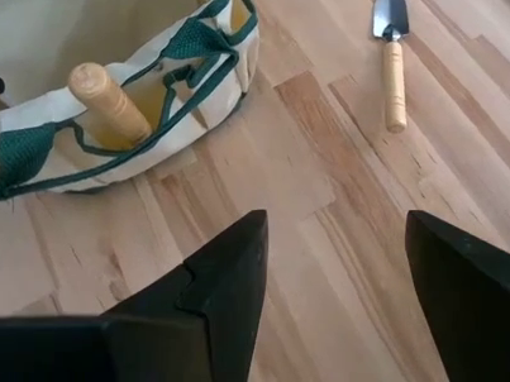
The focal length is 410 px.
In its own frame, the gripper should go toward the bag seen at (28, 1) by 0.20 m left and 0.06 m up.
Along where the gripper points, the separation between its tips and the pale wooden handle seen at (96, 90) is 0.07 m.
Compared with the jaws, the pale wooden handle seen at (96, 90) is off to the left.
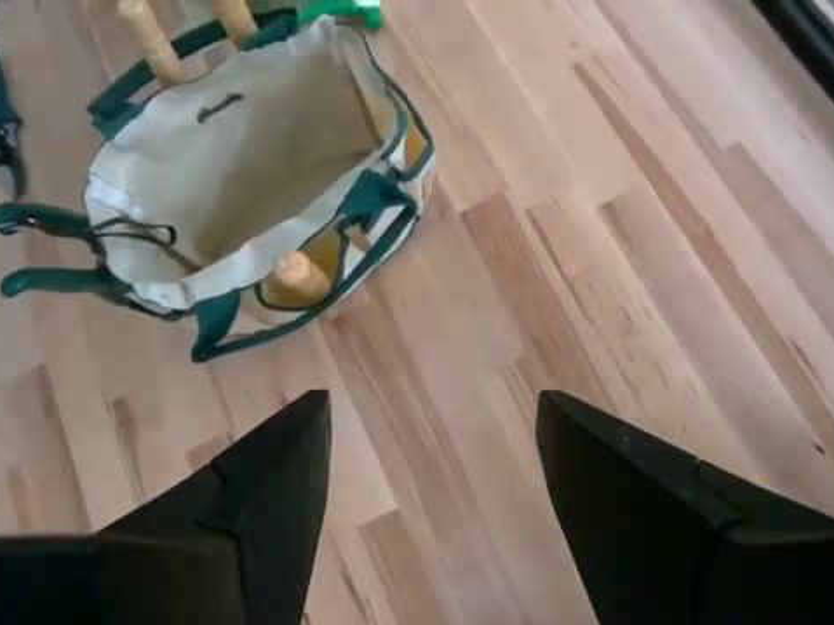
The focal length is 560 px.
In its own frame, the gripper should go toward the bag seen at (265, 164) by 0.10 m left and 0.01 m up.
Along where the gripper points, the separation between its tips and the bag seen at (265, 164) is 0.33 m.
